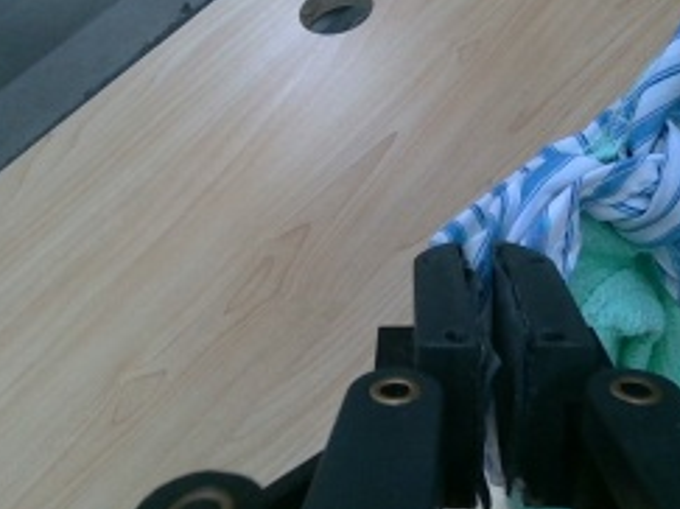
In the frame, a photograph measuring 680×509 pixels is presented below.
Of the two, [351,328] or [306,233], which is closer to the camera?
[351,328]

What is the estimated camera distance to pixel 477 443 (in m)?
0.077

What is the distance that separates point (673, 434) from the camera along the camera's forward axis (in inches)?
2.24

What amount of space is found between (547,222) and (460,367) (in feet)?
0.102

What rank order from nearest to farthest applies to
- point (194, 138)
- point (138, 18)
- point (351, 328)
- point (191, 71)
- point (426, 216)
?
point (351, 328) → point (426, 216) → point (194, 138) → point (191, 71) → point (138, 18)

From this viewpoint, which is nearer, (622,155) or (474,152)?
(622,155)

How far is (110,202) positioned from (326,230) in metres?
0.129

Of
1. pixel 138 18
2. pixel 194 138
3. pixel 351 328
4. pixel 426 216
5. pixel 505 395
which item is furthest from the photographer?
pixel 138 18

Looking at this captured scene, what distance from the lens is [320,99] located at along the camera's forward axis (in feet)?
1.184

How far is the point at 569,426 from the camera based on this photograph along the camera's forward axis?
0.237 feet

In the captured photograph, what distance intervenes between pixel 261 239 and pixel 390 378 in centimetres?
25.2

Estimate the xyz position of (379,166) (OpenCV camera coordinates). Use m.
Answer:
(0.022, -0.047, 0.326)

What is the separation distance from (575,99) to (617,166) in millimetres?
249

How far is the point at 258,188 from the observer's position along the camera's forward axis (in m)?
0.337

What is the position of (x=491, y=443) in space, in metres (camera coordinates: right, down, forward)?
(0.023, 0.029, 0.090)

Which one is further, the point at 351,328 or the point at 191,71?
the point at 191,71

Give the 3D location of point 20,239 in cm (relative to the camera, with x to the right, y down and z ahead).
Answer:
(-17.5, -0.8, 35.9)

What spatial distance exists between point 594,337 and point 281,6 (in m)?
0.388

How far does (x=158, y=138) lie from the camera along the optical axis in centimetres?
37.4

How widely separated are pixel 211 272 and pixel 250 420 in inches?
3.23

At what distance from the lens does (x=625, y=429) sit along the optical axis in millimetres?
59

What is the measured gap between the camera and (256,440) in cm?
26.7

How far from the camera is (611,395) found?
0.211 feet
